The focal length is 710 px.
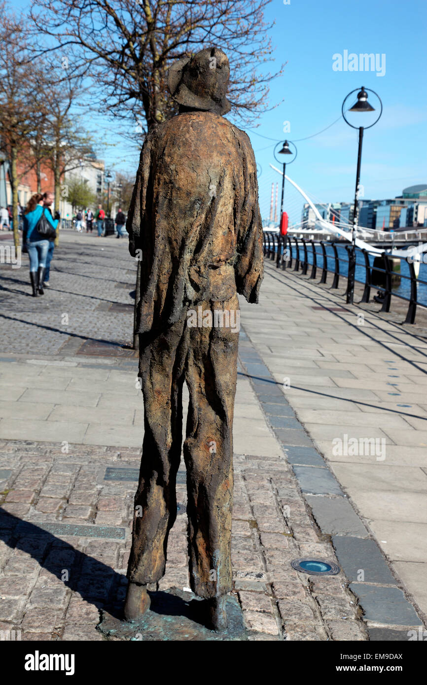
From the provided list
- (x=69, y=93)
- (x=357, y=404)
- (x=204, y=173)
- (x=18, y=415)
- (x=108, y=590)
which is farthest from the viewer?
(x=69, y=93)

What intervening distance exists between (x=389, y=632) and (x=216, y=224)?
2.03m

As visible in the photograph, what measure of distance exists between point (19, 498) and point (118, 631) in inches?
64.4

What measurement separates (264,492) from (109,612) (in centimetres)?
189

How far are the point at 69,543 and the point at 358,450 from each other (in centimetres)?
295

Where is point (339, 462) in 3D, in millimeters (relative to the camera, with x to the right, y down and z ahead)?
(1019, 975, 5711)

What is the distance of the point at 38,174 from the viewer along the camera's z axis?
30.8 metres

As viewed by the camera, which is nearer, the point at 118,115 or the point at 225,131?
the point at 225,131

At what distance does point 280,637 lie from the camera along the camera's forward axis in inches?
123

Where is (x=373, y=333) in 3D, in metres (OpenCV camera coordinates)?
(2.91, -0.16, 12.87)

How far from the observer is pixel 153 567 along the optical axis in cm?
306

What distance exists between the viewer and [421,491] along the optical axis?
521cm

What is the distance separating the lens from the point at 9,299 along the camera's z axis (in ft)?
44.9

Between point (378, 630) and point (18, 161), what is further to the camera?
point (18, 161)

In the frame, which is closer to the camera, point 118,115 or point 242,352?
point 242,352

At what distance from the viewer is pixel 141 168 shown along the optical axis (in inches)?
116

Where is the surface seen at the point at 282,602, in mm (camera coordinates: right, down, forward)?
(340, 1277, 3467)

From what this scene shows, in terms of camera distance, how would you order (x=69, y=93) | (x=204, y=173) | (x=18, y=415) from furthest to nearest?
(x=69, y=93) > (x=18, y=415) > (x=204, y=173)

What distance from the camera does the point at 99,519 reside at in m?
4.25

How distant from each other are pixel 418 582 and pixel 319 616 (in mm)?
757

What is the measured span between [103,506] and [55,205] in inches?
1079

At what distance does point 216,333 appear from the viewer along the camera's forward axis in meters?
2.90

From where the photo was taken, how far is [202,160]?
2.83m
